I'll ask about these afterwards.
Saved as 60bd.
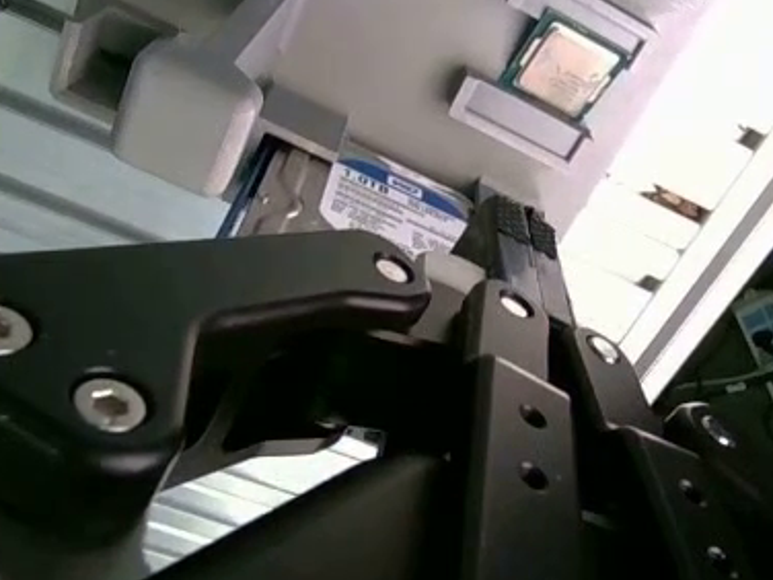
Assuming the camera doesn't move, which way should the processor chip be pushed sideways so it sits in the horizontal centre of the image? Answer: left
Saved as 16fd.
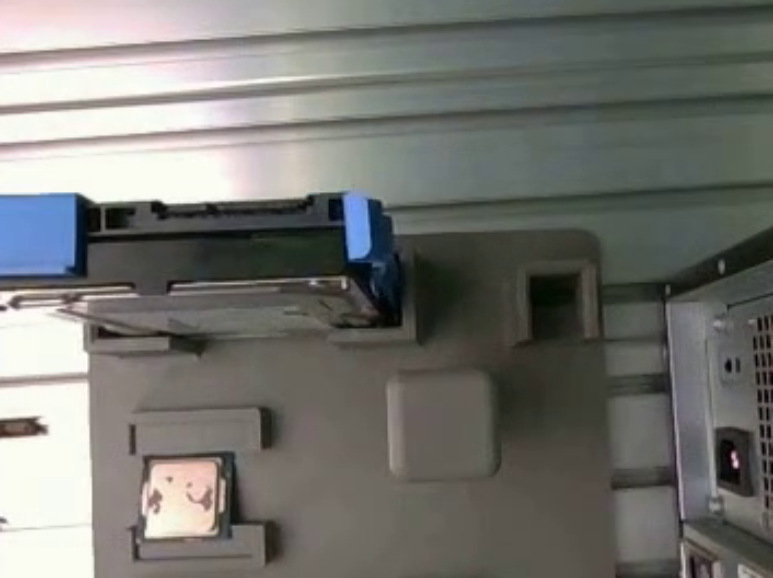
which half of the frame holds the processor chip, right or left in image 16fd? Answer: left
